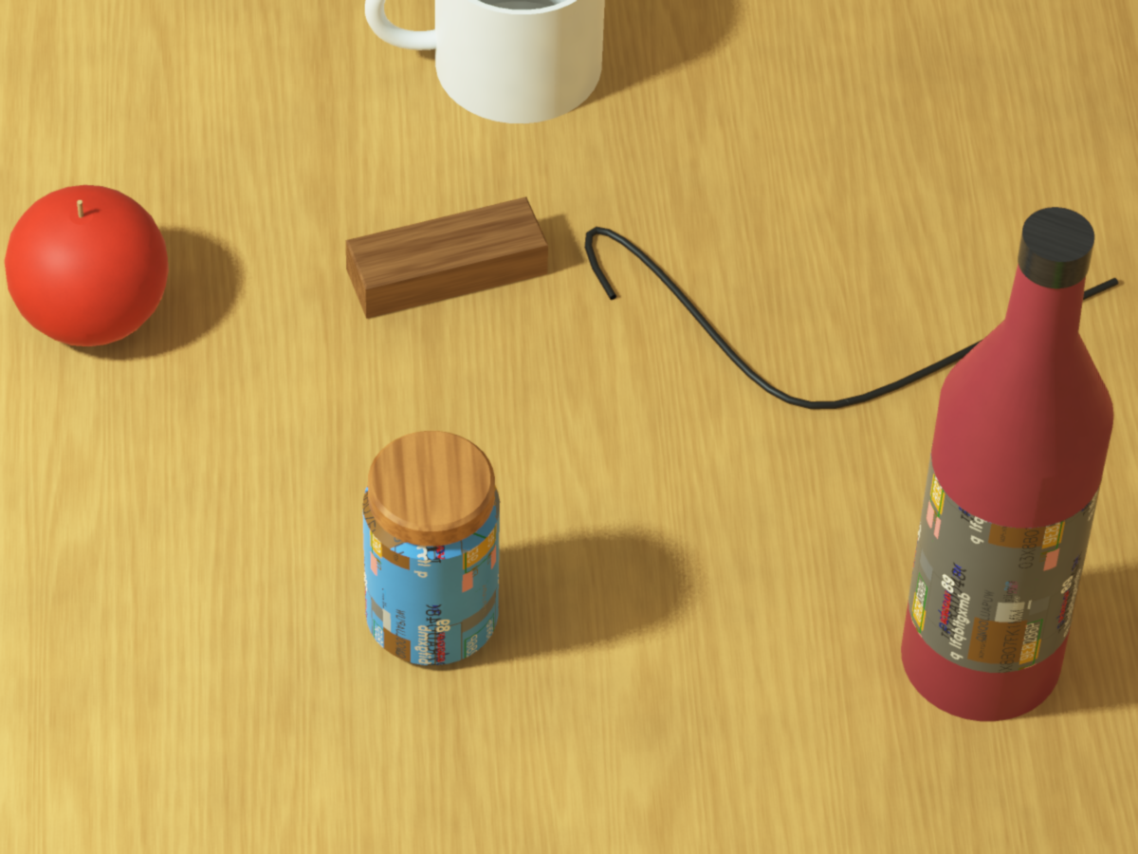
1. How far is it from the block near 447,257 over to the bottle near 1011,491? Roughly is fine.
distance from the block near 447,257 to the bottle near 1011,491 is roughly 0.4 metres
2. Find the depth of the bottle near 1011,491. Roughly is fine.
Judging by eye, the bottle near 1011,491 is 1.7 metres from the camera.
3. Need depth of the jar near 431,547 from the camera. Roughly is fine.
The camera is separated from the jar near 431,547 by 1.8 metres.
